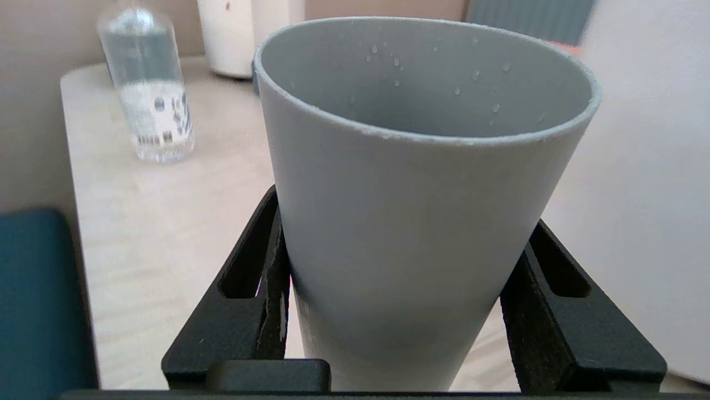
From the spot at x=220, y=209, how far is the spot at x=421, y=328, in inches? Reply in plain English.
The actual distance between the spot at x=220, y=209 and the spot at x=421, y=328 is close to 12.8 inches.
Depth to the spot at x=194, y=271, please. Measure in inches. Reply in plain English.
In camera coordinates, the spot at x=194, y=271 has a depth of 11.6 inches.
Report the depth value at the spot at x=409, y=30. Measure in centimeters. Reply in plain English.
The distance from the camera to the spot at x=409, y=30 is 10.9 centimeters.
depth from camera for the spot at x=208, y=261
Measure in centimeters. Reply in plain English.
From the lens, the spot at x=208, y=261 is about 30.5 centimeters away.
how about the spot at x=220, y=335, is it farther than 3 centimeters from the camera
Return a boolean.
True
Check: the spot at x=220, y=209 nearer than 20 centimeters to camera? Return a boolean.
False
